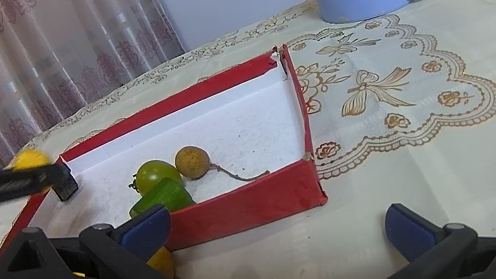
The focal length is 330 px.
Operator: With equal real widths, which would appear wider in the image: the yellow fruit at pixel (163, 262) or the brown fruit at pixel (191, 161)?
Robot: The yellow fruit.
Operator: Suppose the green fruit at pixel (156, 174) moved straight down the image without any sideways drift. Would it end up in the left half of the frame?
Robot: Yes.
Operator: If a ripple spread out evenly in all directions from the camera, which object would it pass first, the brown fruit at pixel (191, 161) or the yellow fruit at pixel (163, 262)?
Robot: The yellow fruit.
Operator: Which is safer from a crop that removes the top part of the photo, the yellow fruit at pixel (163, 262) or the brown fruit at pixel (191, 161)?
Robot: The yellow fruit.
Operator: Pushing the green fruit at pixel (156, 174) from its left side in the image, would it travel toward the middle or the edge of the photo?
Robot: The middle.
